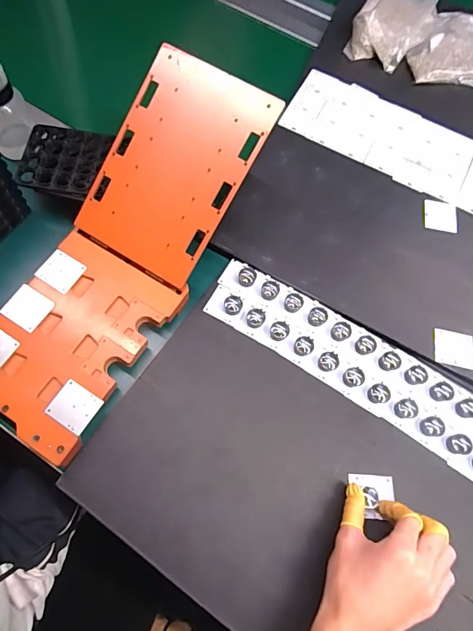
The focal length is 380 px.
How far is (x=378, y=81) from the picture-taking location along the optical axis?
691mm

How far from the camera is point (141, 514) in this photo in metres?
0.392

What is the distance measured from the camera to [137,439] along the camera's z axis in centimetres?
42.3

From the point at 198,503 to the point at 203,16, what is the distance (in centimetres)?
89.2

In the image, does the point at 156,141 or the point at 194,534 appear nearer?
the point at 194,534

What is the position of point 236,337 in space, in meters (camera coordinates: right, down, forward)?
(-0.002, 0.028, 0.480)

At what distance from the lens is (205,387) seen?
45.5cm

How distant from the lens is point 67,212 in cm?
51.4

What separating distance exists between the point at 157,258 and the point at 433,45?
2.132 ft

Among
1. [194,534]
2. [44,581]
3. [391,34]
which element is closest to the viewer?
[194,534]

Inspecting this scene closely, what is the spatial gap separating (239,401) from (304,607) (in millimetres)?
215

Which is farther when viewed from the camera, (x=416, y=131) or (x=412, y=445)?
(x=416, y=131)

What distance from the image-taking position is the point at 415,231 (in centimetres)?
56.9

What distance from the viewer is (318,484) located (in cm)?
43.2

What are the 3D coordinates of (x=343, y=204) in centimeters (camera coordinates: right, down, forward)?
(14.8, -15.6, 57.0)

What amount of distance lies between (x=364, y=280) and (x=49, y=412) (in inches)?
16.67

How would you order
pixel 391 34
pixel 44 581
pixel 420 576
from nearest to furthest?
1. pixel 420 576
2. pixel 44 581
3. pixel 391 34

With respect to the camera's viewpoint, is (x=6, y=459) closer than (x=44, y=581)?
No

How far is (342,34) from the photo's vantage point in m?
0.719

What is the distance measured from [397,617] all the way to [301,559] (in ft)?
0.318

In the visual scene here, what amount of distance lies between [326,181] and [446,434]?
1.221ft

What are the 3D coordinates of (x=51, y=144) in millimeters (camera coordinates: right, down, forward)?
(-248, -228, 496)

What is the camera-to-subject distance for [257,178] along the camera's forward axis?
556 millimetres
